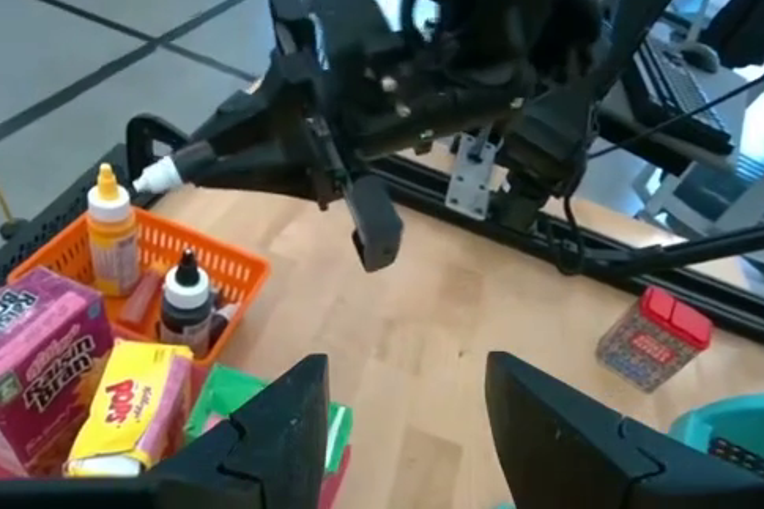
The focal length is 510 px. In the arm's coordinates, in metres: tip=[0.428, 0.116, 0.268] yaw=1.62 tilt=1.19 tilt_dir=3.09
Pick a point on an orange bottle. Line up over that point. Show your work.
Orange bottle: pixel (109, 229)
Where the gripper would land: below the picture
Gap right in the picture ≈ -0.151 m
Gap up in the picture ≈ 0.227 m
Picture right, in the arm's axes = (cos(yaw), sin(yaw)) = (cos(1.62), sin(1.62)) = (-0.049, 0.999)
Picture up, in the arm's axes = (-sin(yaw), cos(yaw)) = (-0.999, -0.049)
Move = gap right × picture right + gap up × picture up = -0.151 × (-0.049, 0.999) + 0.227 × (-0.999, -0.049) = (-0.219, -0.162) m
Goal = tip + move = (0.428, 0.116) + (-0.219, -0.162) = (0.209, -0.046) m
Distance to move = √((-0.219)² + (-0.162)²) = 0.272 m
Lined up before moving (within 0.02 m)? 0.272 ≥ 0.02, so no
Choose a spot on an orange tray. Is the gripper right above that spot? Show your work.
Orange tray: pixel (235, 273)
Where the gripper would land: below the picture
Gap right in the picture ≈ -0.061 m
Gap up in the picture ≈ 0.246 m
Picture right, in the arm's axes = (cos(yaw), sin(yaw)) = (cos(1.62), sin(1.62)) = (-0.049, 0.999)
Picture up, in the arm's axes = (-sin(yaw), cos(yaw)) = (-0.999, -0.049)
Move = gap right × picture right + gap up × picture up = -0.061 × (-0.049, 0.999) + 0.246 × (-0.999, -0.049) = (-0.243, -0.073) m
Goal = tip + move = (0.428, 0.116) + (-0.243, -0.073) = (0.185, 0.043) m
Distance to move = √((-0.243)² + (-0.073)²) = 0.254 m
Lined up (within 0.02 m)? 0.254 ≥ 0.02, so no
